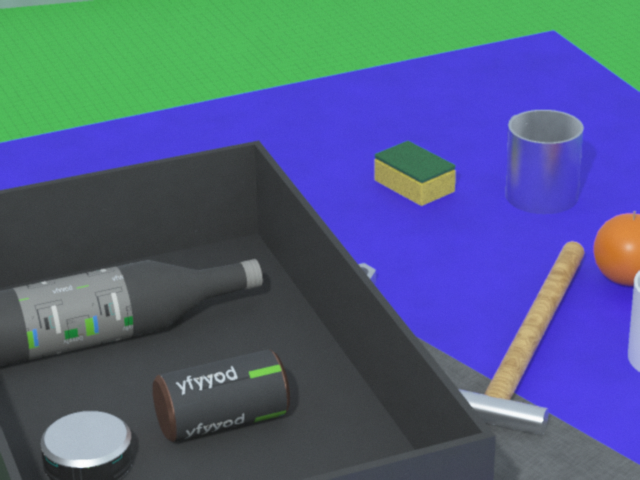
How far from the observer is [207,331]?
6.095 ft

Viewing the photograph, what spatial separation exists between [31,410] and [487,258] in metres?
0.558

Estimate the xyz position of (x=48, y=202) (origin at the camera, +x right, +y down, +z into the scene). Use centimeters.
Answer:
(-29.7, -4.1, 191.0)

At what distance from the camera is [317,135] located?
225.3cm

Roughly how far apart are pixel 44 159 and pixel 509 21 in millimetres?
2504

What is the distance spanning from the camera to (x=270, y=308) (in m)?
1.895

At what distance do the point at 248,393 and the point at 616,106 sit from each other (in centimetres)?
85.1

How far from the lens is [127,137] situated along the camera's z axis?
225.6 cm

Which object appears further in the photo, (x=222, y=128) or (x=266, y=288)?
(x=222, y=128)

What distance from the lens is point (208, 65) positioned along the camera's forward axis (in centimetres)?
431.5

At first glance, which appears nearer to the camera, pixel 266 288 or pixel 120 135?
pixel 266 288

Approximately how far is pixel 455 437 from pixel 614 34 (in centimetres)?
302.2

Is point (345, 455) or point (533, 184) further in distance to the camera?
point (533, 184)

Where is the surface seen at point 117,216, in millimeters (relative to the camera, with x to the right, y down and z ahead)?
(-226, -26, 1951)

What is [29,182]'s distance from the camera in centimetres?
215.6

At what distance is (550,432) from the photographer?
170.1 centimetres

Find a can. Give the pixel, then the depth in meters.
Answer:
(221, 395), 1.667 meters

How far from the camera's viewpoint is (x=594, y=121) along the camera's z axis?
2276 millimetres

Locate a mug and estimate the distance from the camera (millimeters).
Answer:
[543,161], 2034 millimeters
